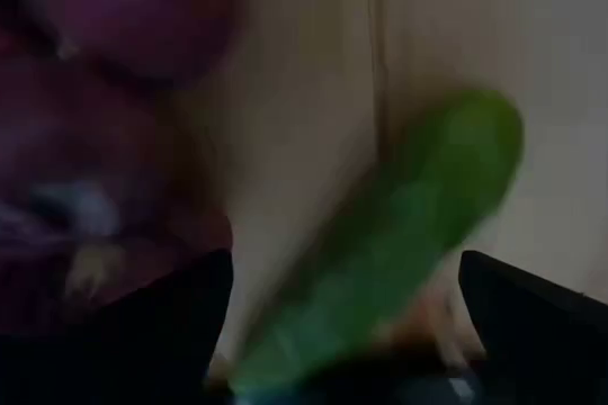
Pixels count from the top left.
How far must I translate sideways so my jaws align with the dark green long vegetable? Roughly is fine. Write numbers in words.
twenty-nine millimetres right

How far forward is the dark green long vegetable, measured from the fingertips along where the gripper points? Roughly is fine. Write numbers in words.
twenty-two millimetres

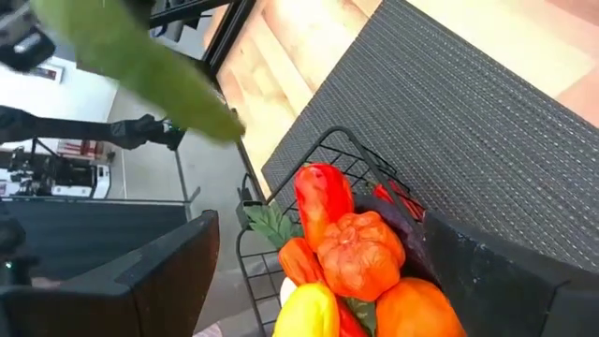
How far must I translate sideways so my jaws align with the orange pumpkin at pixel <360, 249>? Roughly is fine. Write numbers in words.
forty-four millimetres right

How far forward is the red pepper at pixel <323, 190>, measured from the fingertips along where the gripper points? Roughly is fine. Write numbers in words.
one hundred eighty millimetres

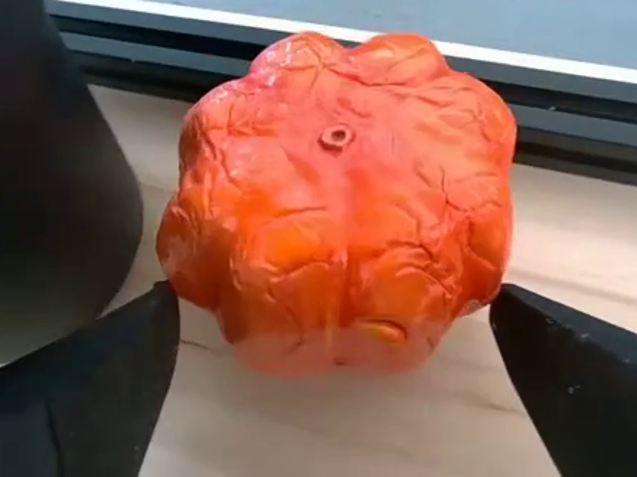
How far must I translate sideways so my jaws align with the orange pumpkin? Roughly is fine. Write numbers in words.
five millimetres left

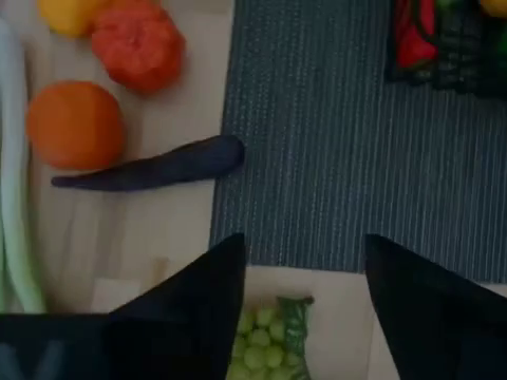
How far must I translate sideways so my jaws align with the orange round fruit at pixel <74, 119>? Roughly is fine. Write numbers in words.
one hundred sixty-eight millimetres left

